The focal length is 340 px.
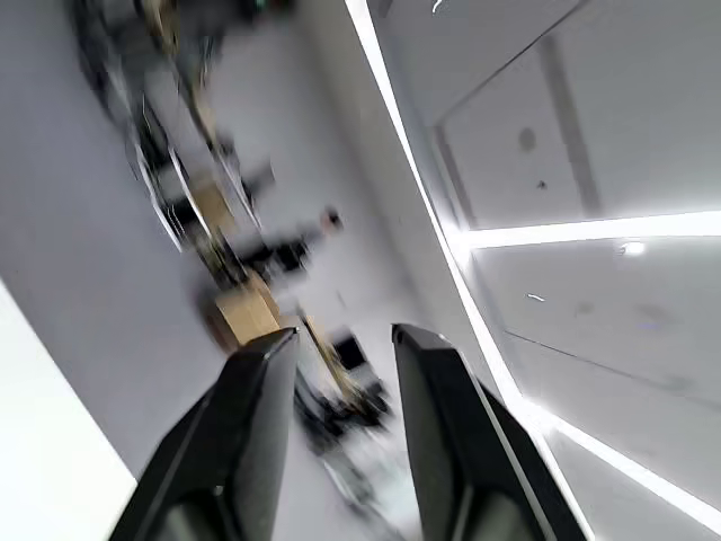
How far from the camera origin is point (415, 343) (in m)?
0.078

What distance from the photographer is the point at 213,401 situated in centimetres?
6.8

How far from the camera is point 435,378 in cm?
6.8

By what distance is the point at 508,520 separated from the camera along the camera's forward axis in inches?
2.09

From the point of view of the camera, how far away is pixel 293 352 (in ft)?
0.311

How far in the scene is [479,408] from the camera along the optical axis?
0.207 ft

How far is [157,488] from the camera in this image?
0.056m
